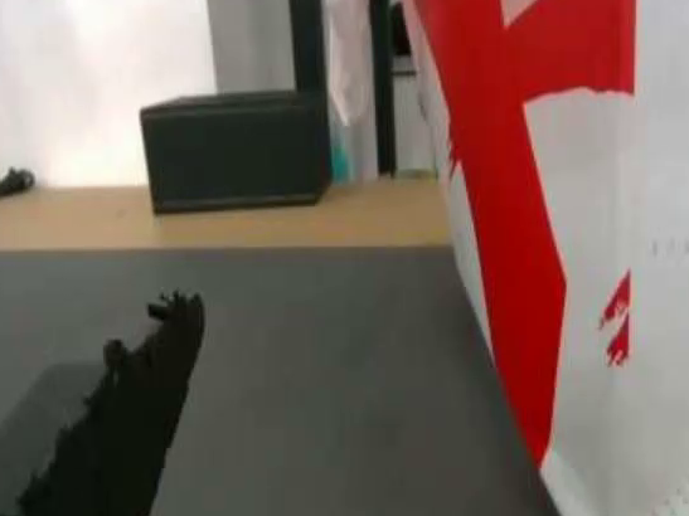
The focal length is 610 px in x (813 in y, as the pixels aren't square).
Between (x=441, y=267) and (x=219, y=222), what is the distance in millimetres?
296

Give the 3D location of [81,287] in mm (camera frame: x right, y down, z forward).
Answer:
(-232, 21, 572)

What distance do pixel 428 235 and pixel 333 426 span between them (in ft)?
0.977

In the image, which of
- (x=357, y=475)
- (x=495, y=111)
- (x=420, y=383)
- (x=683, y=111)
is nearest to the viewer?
(x=683, y=111)

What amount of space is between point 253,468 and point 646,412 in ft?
0.654

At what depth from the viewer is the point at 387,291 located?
0.504 meters

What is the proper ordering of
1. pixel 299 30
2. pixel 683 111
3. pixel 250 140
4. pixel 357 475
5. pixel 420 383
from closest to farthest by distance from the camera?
pixel 683 111 < pixel 357 475 < pixel 420 383 < pixel 250 140 < pixel 299 30

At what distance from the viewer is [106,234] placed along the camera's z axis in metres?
0.726

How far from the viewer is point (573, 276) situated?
0.197 m

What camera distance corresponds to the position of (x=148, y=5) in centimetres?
89.1

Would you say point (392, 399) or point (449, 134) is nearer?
point (449, 134)

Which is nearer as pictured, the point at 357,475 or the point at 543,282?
the point at 543,282

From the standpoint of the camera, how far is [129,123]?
938mm

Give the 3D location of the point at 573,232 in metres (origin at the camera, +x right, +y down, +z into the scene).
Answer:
(0.075, -0.006, 0.195)

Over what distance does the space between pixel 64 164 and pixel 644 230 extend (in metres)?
0.957

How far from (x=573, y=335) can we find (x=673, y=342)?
0.103ft

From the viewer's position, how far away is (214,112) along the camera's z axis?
73.3cm

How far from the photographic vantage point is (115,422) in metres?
0.095

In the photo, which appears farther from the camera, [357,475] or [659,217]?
[357,475]

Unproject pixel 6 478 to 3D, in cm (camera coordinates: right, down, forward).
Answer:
(-4.2, 2.1, 7.9)

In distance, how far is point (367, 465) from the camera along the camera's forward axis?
1.020ft

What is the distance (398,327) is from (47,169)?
0.750m

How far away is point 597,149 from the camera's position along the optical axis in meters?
0.184
